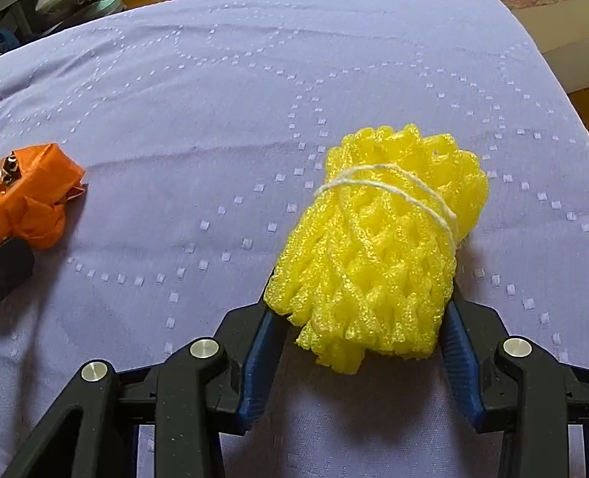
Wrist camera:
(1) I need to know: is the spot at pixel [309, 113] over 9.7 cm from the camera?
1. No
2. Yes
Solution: 2. Yes
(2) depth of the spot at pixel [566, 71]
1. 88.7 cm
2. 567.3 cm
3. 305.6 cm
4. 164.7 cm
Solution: 1. 88.7 cm
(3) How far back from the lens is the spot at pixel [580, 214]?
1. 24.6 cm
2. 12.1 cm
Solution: 2. 12.1 cm
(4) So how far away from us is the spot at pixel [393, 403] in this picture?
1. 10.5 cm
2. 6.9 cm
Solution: 1. 10.5 cm
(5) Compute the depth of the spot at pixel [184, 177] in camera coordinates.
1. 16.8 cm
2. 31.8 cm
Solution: 1. 16.8 cm
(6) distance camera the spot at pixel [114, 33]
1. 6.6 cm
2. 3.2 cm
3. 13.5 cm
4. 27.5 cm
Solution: 4. 27.5 cm
